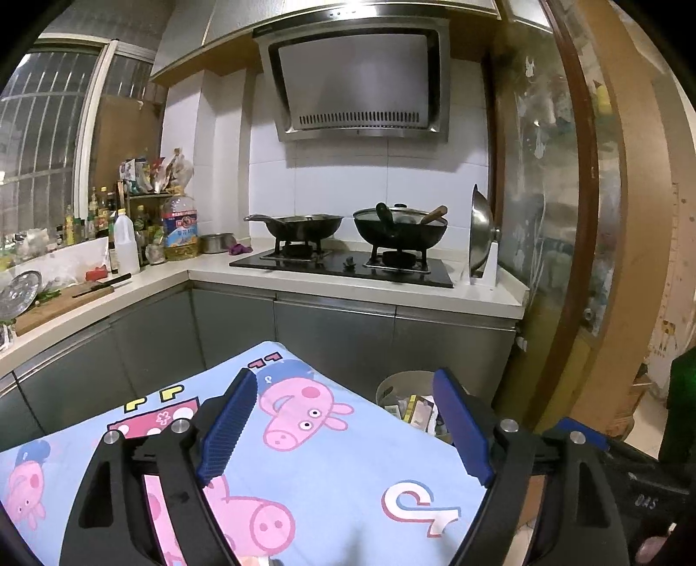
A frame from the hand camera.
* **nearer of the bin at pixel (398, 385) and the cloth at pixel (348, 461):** the cloth
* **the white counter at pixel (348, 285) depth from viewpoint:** 74.8 cm
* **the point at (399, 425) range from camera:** 41.2 cm
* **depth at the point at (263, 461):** 33.2 cm
